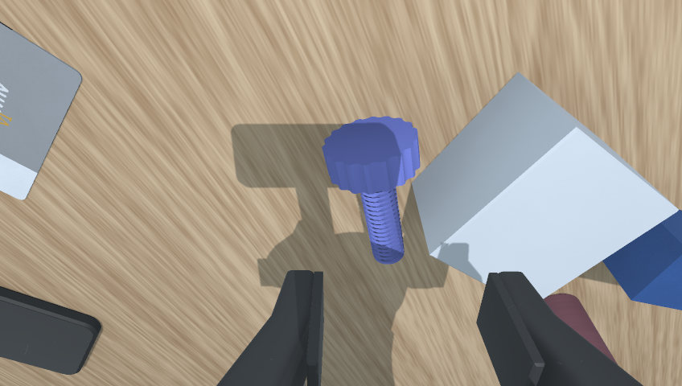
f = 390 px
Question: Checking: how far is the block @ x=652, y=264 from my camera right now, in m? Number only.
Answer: 0.183

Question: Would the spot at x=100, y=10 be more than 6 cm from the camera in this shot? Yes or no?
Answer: yes

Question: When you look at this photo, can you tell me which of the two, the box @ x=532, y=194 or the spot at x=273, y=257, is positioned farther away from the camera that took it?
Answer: spot at x=273, y=257

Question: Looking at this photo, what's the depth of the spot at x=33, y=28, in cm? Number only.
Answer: 15.0

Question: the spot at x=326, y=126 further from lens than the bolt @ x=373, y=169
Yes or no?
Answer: yes

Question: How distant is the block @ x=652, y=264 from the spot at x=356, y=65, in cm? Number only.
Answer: 16.5

